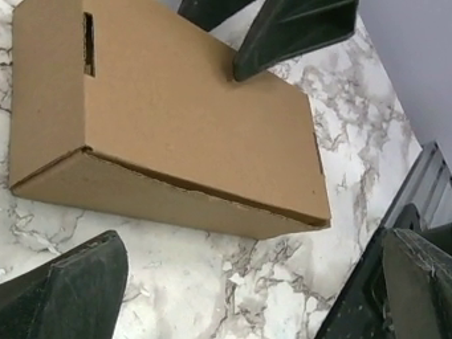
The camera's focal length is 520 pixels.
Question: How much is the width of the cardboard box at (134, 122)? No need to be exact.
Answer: 100mm

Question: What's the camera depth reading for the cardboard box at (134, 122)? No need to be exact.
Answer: 211mm

